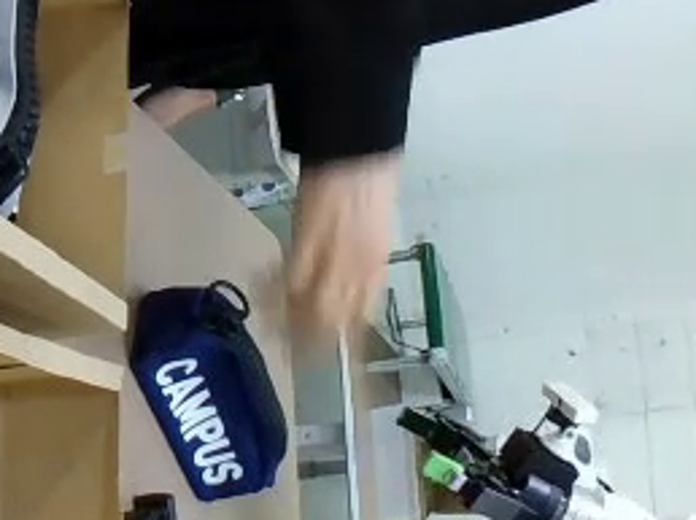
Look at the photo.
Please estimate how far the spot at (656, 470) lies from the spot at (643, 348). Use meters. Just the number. 0.455
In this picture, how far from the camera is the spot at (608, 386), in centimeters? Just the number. 358.2
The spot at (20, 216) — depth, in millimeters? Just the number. 595
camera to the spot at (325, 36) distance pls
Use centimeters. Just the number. 63.2
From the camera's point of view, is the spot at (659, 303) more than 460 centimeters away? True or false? False
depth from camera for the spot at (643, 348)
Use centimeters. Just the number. 360.0
